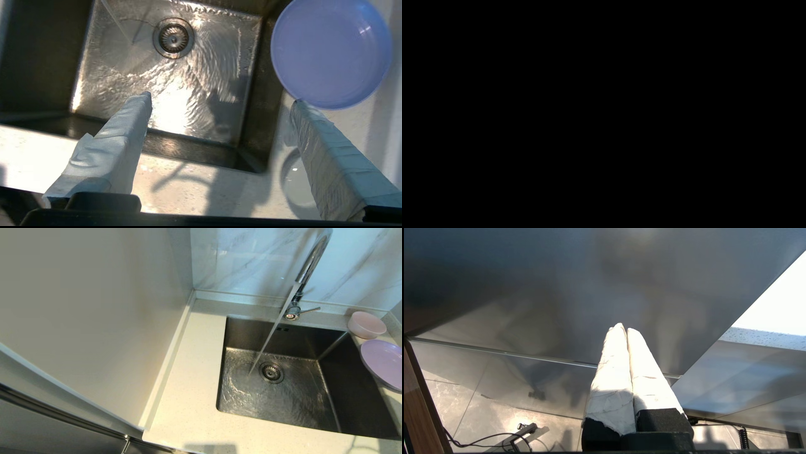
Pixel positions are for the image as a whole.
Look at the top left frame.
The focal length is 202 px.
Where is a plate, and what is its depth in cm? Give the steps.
Pixel: (329, 50)
Endpoints: (270, 54), (392, 54)
Apparent size = 392 - 270 = 122 px
Physical size ≈ 20.0 cm
Distance = focal length × physical size / apparent size = 202 × 20.0 / 122 = 33.1 cm
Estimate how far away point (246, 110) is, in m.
0.576
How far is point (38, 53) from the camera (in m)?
0.440
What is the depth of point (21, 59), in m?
0.404
